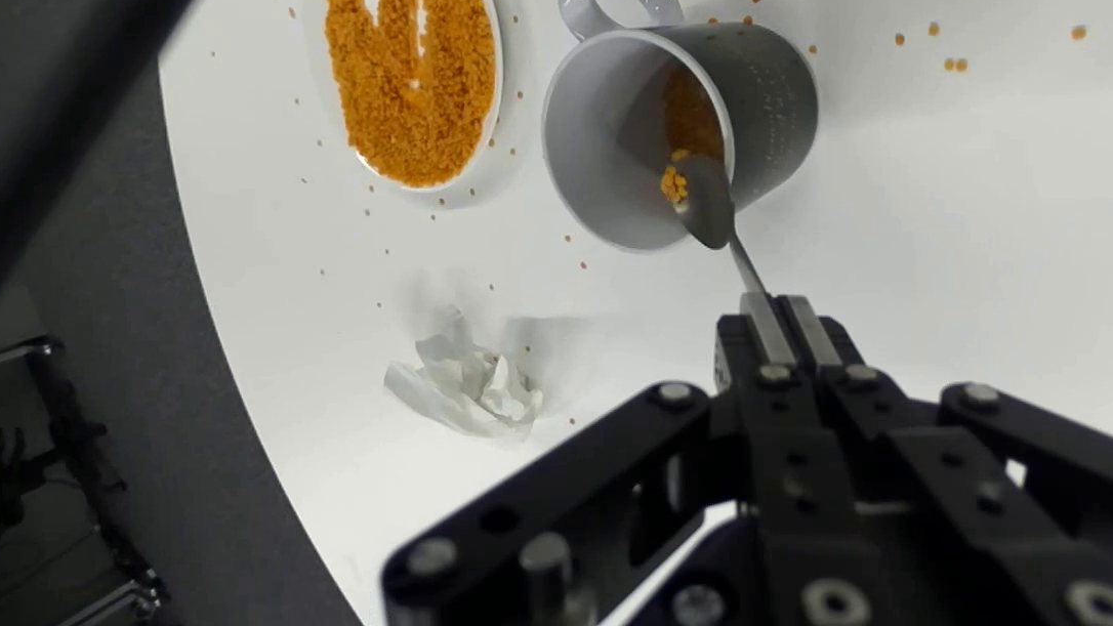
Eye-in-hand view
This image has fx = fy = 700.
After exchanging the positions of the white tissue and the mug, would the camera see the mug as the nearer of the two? no
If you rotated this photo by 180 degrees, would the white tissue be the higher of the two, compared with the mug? yes
